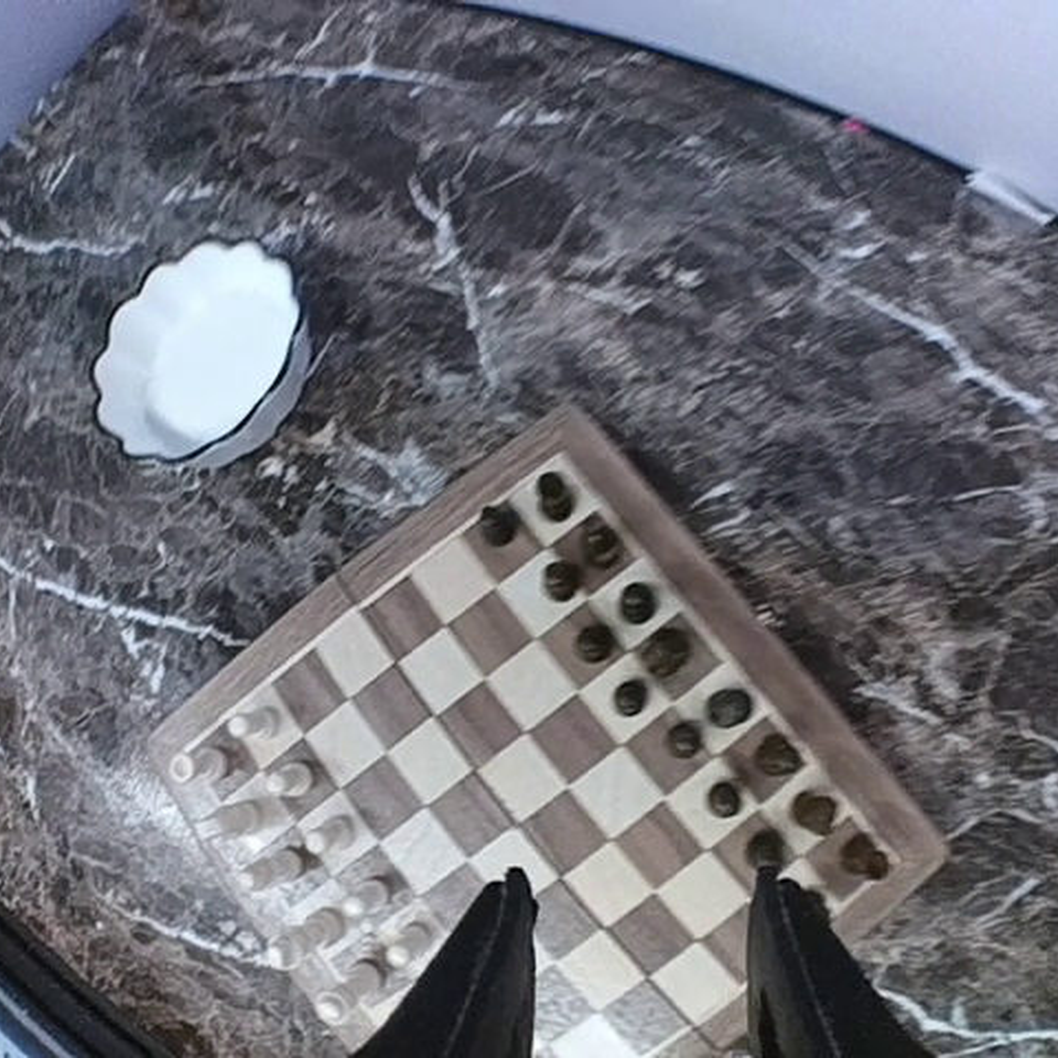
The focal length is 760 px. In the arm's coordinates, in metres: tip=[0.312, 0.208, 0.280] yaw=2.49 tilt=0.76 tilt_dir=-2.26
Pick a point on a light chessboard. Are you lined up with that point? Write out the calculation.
Light chessboard: pixel (426, 682)
Where the gripper would land, going straight down: (623, 812)
Offset right in the image ~ -0.089 m
Offset up in the image ~ 0.056 m
Image right, in the arm's axes = (cos(yaw), sin(yaw)) = (cos(2.49), sin(2.49)) = (-0.795, 0.606)
Image up, in the arm's axes = (-sin(yaw), cos(yaw)) = (-0.606, -0.795)
Move = offset right * image right + offset up * image up = -0.089 * (-0.795, 0.606) + 0.056 * (-0.606, -0.795) = (0.037, -0.098) m
Target = tip + move = (0.312, 0.208) + (0.037, -0.098) = (0.349, 0.110) m
Length of the move = sqrt(0.037**2 + (-0.098)**2) = 0.105 m
Lined up (within 0.02 m)? 0.105 >= 0.02, so no
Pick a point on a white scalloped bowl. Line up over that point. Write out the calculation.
White scalloped bowl: pixel (206, 347)
Where the gripper would land, going straight down: (623, 812)
Offset right in the image ~ -0.252 m
Offset up in the image ~ 0.245 m
Image right, in the arm's axes = (cos(yaw), sin(yaw)) = (cos(2.49), sin(2.49)) = (-0.795, 0.606)
Image up, in the arm's axes = (-sin(yaw), cos(yaw)) = (-0.606, -0.795)
Move = offset right * image right + offset up * image up = -0.252 * (-0.795, 0.606) + 0.245 * (-0.606, -0.795) = (0.052, -0.347) m
Target = tip + move = (0.312, 0.208) + (0.052, -0.347) = (0.364, -0.139) m
Length of the move = sqrt(0.052**2 + (-0.347)**2) = 0.351 m
Lined up already (within 0.02 m)? 0.351 >= 0.02, so no
